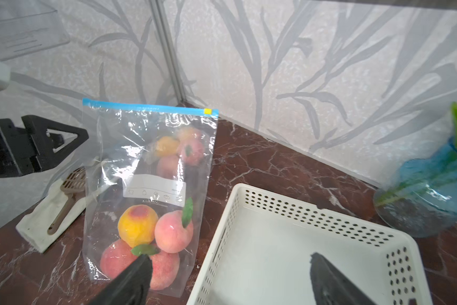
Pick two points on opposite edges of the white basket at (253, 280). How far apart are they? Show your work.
Real size ≈ 36.6 cm
Opposite edges: (208, 250), (418, 250)
Apparent size = 418 - 208 = 210 px
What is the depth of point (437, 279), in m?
0.35
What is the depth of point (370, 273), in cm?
35.4
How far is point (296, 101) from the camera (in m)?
0.52
